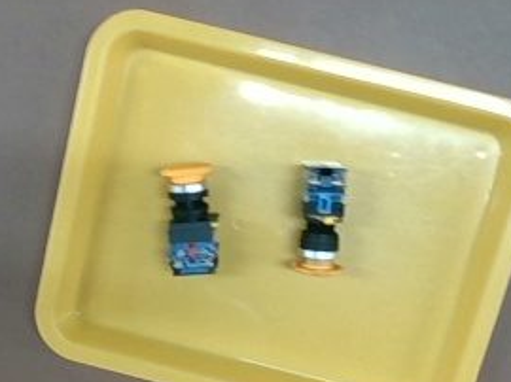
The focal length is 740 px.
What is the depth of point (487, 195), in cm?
54.2
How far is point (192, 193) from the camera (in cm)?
52.8
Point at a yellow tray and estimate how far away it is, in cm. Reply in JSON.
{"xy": [415, 326], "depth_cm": 56.5}
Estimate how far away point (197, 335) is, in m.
0.579
